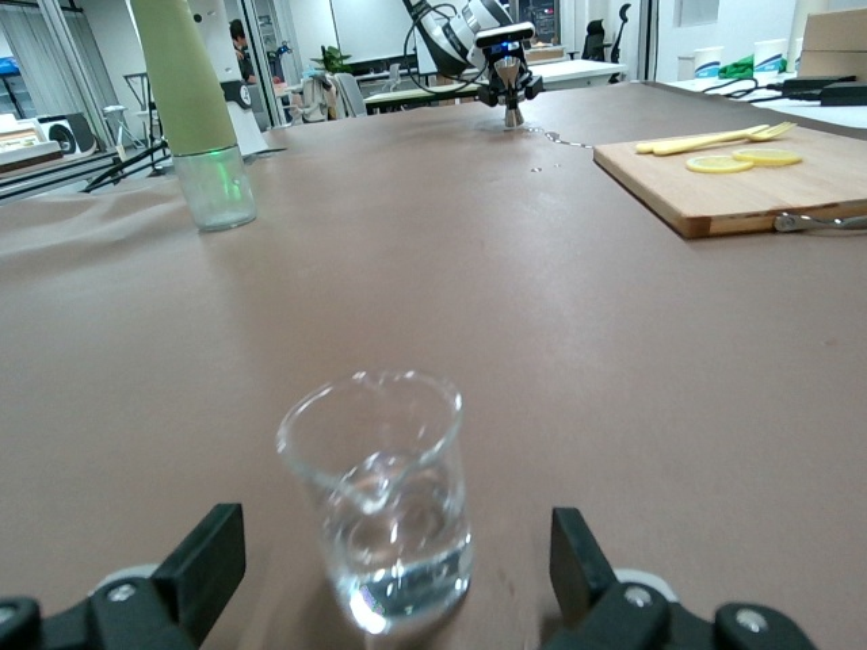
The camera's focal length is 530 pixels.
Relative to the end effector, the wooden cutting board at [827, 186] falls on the right.
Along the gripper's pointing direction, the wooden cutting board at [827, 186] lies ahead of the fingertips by 10 in.
